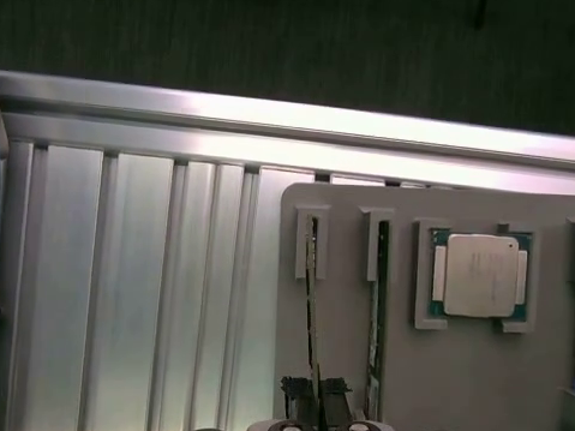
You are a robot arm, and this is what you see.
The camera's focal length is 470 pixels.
distance pixel 457,351 and the ribbed desk located at 130,316
(Unit: cm)

The estimated distance from the ribbed desk located at 130,316 to pixel 457,351 is 18.4 centimetres.

Check whether the distance from the camera to the ribbed desk located at 130,316 is below 21 centimetres. (yes/no)

no

I'd like the distance from the camera to the grey holder located at 477,400. (Unit: cm)

From the lens, the grey holder located at 477,400 is about 25.3 centimetres away.

What's the range from the camera to the CPU located at 479,274? (Unit: cm)

The CPU located at 479,274 appears at a camera distance of 24.2 centimetres.

Which is the more distant of pixel 277,37 and pixel 457,351?

Between pixel 277,37 and pixel 457,351, the greater distance from the camera belongs to pixel 277,37.

